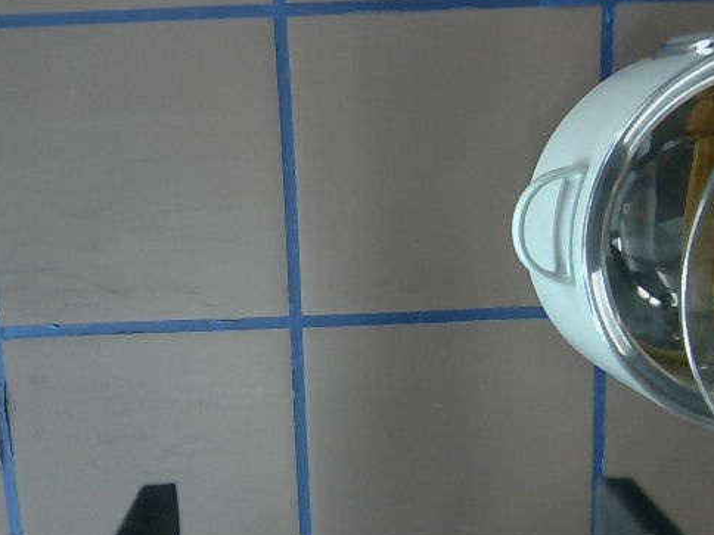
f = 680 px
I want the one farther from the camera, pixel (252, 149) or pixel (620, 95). pixel (252, 149)
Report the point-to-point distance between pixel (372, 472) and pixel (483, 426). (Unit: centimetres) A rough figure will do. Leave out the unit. 10
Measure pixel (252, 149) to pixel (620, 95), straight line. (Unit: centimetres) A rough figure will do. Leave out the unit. 26
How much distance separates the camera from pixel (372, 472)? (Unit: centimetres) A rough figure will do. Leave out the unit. 56
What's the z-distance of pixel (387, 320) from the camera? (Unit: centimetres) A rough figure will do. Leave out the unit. 54
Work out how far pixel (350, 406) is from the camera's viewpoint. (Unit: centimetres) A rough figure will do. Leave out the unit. 55
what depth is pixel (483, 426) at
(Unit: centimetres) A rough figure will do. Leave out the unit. 56
